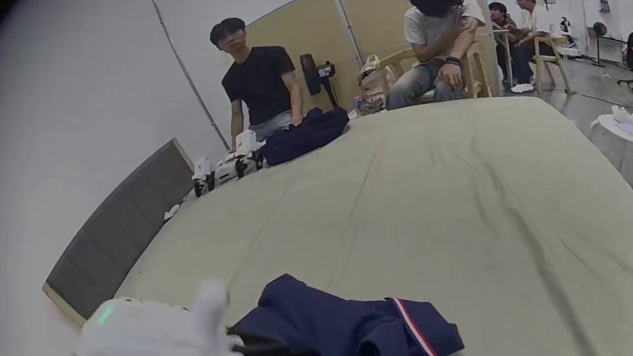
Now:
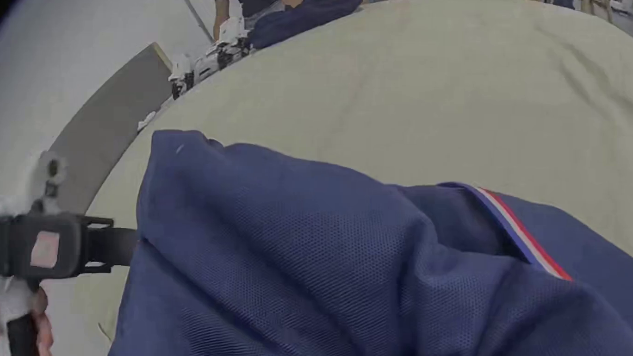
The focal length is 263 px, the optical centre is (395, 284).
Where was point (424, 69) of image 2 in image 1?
[391, 218]
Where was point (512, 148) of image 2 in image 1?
[431, 272]
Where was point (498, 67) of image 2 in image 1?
[433, 210]
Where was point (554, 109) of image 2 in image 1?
[459, 238]
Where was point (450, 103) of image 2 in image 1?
[404, 246]
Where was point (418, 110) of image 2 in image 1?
[388, 252]
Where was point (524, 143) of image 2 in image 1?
[437, 268]
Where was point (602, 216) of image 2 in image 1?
[472, 299]
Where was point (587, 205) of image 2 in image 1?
[465, 295]
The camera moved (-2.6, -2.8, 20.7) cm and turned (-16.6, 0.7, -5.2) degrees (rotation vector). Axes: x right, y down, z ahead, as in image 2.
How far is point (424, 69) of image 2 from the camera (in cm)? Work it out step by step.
Match in image 1: (391, 218)
Lens distortion: too large to triangulate
Depth ≈ 21.9 cm
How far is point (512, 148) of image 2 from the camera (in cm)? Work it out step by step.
Match in image 1: (431, 272)
Lens distortion: too large to triangulate
Depth ≈ 15.5 cm
